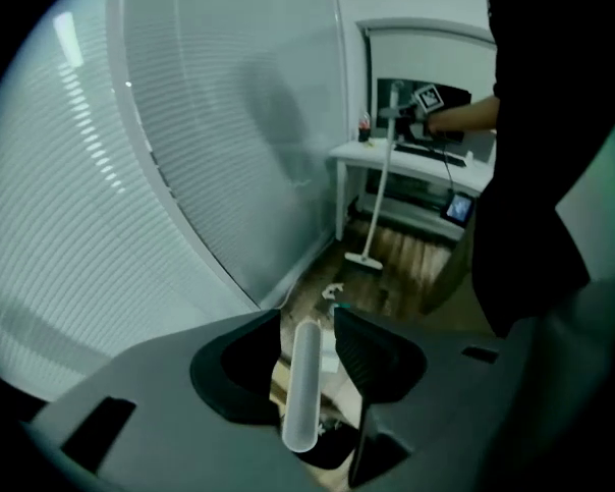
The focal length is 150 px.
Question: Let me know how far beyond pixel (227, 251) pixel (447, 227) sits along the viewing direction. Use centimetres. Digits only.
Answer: 55.4

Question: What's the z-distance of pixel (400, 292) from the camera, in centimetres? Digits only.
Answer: 89.2

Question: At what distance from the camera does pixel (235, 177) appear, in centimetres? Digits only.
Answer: 47.7

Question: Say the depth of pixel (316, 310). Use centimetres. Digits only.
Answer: 89.5

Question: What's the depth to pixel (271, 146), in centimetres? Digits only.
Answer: 53.6

